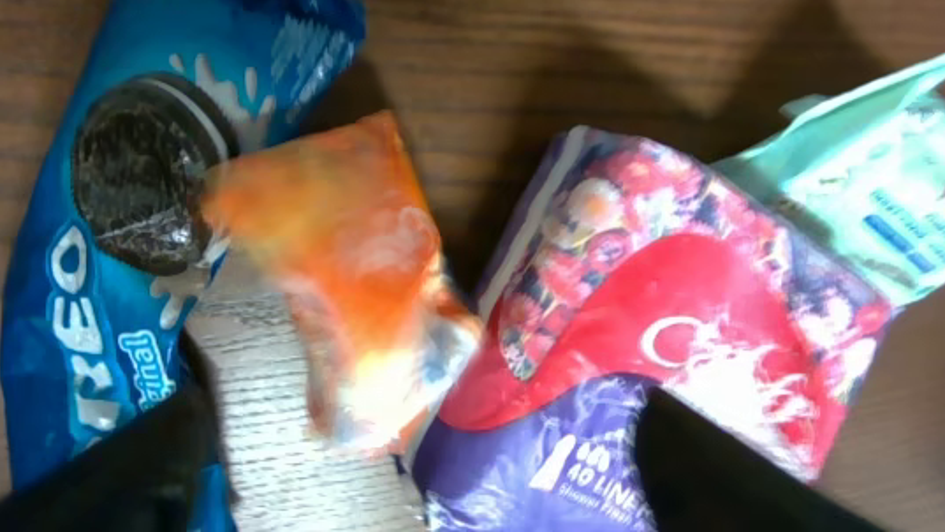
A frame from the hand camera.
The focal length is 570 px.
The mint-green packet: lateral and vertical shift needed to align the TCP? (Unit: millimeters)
In its own frame, the gripper should go toward the mint-green packet by 144 mm right and 5 mm up.
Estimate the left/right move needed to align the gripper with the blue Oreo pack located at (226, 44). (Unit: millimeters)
The lateral shift required before the jaws line up with the blue Oreo pack is 43 mm left.
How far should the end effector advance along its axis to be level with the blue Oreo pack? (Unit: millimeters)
The approach depth from the fingertips to the blue Oreo pack is about 64 mm.
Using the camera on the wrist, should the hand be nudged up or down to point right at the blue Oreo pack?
To line up on the blue Oreo pack, the camera view shows the gripper should go up.
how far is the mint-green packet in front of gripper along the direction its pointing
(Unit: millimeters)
The gripper's remaining advance to be level with the mint-green packet is 100 mm.
